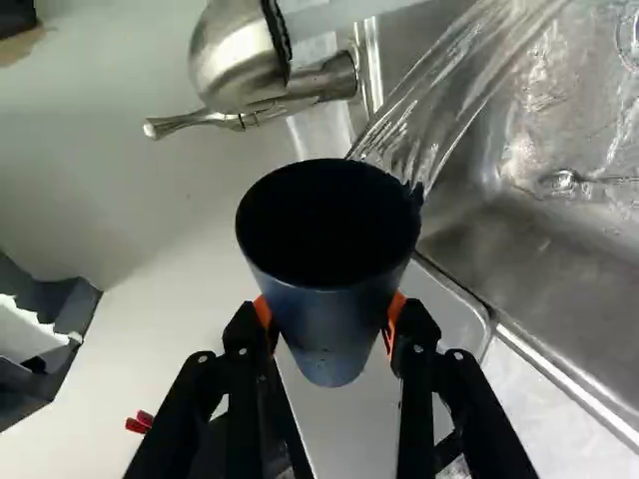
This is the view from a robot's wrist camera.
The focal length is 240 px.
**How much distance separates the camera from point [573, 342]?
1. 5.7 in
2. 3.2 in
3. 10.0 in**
3

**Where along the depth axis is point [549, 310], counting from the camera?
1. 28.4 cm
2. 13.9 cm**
1

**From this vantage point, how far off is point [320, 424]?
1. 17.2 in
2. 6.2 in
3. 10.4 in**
1

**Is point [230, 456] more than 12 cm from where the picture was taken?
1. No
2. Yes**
1

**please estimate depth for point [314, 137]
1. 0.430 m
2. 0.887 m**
1

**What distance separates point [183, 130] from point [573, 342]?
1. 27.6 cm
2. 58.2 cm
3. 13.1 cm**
2

